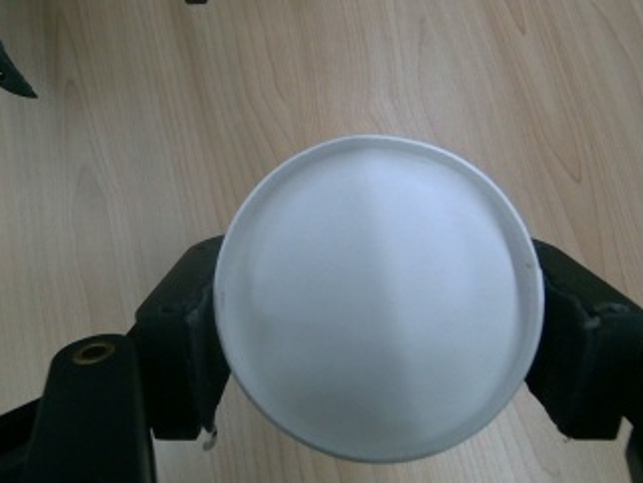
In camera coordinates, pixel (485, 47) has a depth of 0.265 meters.
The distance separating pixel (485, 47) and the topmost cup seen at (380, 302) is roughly 0.248 meters.
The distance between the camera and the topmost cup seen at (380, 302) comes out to 0.074 meters.
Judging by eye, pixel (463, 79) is 0.263 meters from the camera.
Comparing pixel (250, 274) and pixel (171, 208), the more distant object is pixel (171, 208).
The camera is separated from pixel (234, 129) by 0.266 meters.
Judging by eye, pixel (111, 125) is 0.271 meters from the camera.
